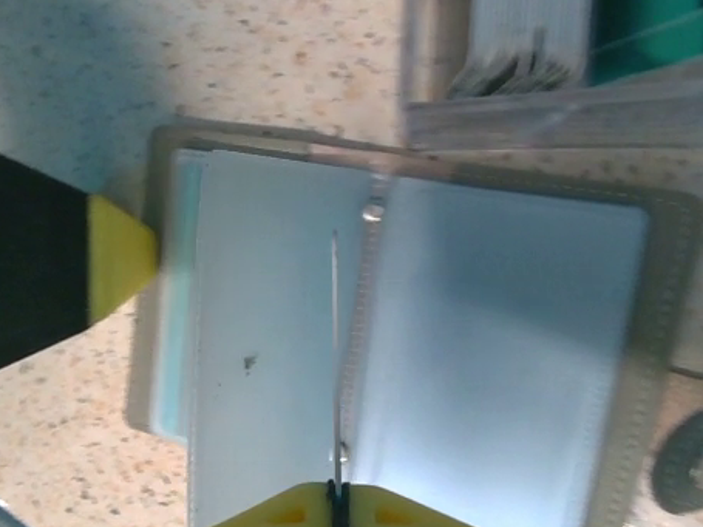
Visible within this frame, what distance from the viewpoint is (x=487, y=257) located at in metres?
0.16

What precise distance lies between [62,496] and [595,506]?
0.20 meters

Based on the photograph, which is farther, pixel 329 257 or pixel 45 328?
pixel 329 257

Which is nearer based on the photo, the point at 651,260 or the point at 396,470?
the point at 651,260

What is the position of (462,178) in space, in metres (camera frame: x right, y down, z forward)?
(0.029, -0.022, 0.161)

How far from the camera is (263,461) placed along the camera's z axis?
0.19 metres

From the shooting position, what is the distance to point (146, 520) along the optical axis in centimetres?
22.0

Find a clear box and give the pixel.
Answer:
(580, 115)

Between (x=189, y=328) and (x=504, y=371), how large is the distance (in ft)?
0.35

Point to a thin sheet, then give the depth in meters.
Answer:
(329, 365), 0.181 meters

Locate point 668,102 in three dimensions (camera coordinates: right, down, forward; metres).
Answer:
(0.072, -0.036, 0.140)

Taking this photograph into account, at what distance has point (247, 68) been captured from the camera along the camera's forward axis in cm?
18.7

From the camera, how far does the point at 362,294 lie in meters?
0.17

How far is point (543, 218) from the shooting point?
0.15 meters

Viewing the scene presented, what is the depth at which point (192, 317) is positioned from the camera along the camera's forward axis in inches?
7.99

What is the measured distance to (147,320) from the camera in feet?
0.69

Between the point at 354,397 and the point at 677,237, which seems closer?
the point at 677,237

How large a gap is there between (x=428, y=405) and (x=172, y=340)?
94 mm

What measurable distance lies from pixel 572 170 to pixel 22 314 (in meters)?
0.14
